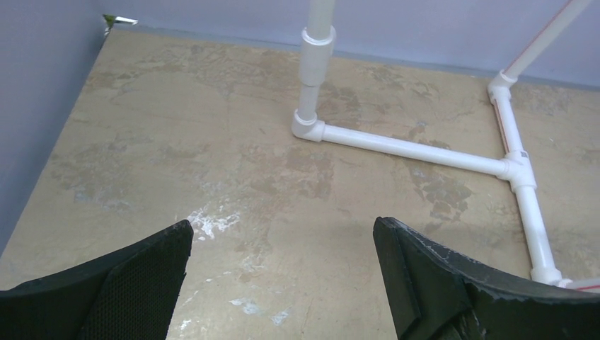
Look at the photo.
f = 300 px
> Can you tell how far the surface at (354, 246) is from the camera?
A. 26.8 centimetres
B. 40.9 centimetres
B.
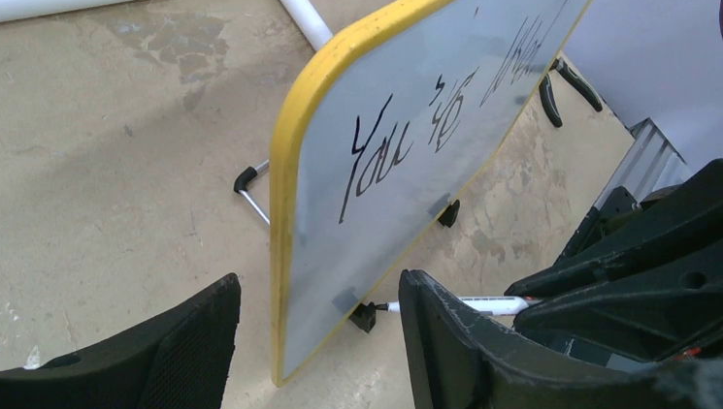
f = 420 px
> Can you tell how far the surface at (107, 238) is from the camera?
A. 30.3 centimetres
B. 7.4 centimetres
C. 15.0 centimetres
A.
